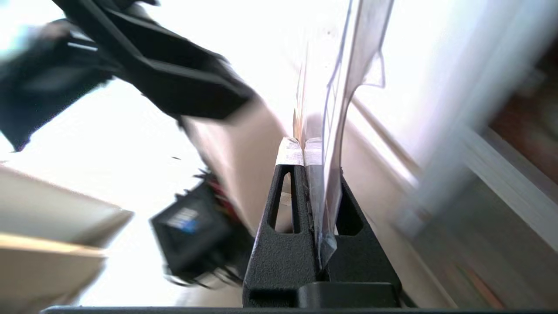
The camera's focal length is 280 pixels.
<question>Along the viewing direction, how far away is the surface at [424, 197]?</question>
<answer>66.0 cm.</answer>
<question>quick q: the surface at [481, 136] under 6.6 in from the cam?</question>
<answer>No.</answer>
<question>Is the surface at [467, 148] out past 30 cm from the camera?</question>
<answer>Yes.</answer>
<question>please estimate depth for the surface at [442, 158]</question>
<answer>49.7 cm.</answer>
